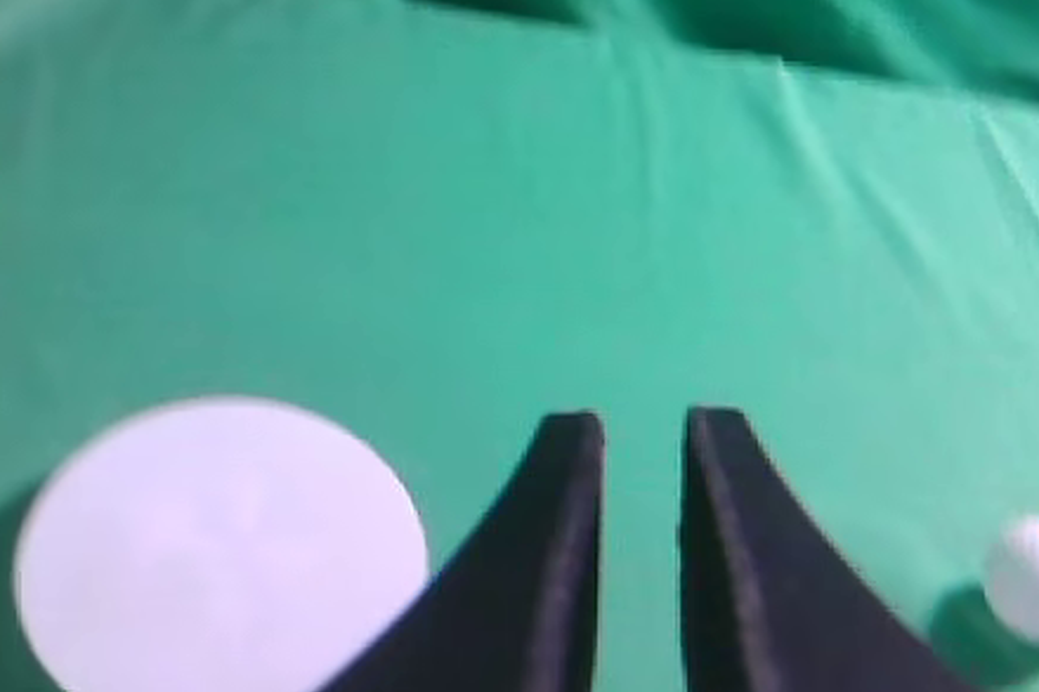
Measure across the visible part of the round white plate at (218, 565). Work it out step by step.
Real size ≈ 11.4 cm
Opposite edges: (60, 683), (355, 437)
Apparent size = √((355 - 60)² + (683 - 437)²) = 384 px
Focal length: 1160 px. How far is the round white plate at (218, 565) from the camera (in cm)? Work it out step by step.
Depth = focal length · real size / apparent size = 1160 · 11.4 / 384 = 34.4 cm
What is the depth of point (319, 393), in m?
0.423
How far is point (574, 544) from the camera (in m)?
0.090
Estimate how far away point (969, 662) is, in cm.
38.9
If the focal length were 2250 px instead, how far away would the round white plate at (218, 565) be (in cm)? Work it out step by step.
Depth = focal length · real size / apparent size = 2250 · 11.4 / 384 = 66.8 cm
